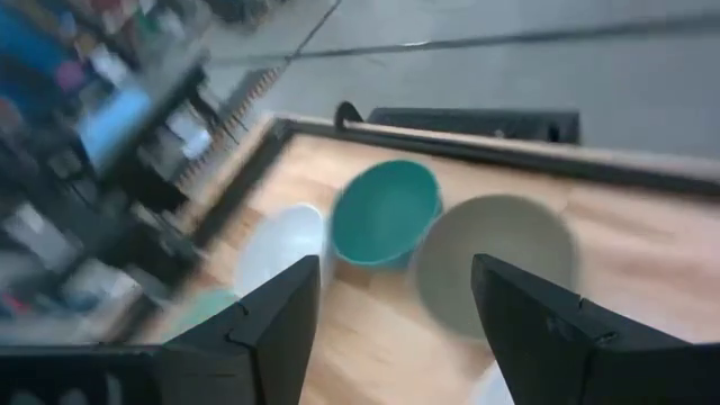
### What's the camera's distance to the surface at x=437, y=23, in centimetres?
About 245 centimeters

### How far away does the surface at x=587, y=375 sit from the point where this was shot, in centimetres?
About 6 centimeters

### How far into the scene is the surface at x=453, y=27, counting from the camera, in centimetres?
About 232 centimeters

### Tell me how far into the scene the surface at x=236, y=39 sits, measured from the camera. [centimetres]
About 454 centimeters

